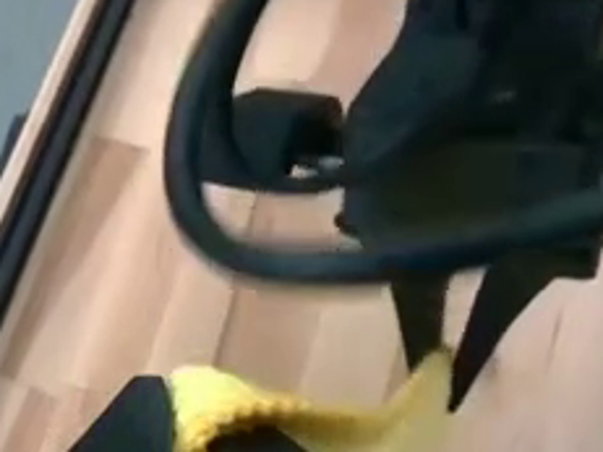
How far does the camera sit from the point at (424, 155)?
About 23.0 centimetres.
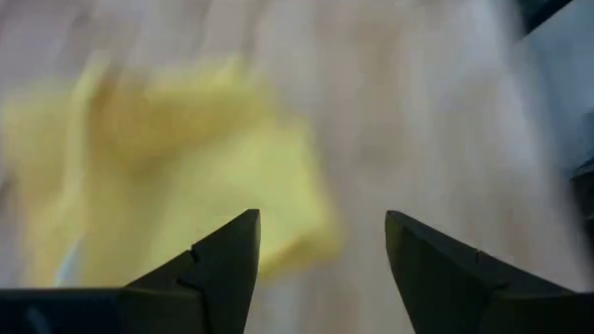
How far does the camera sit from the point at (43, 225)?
About 17.0 centimetres.
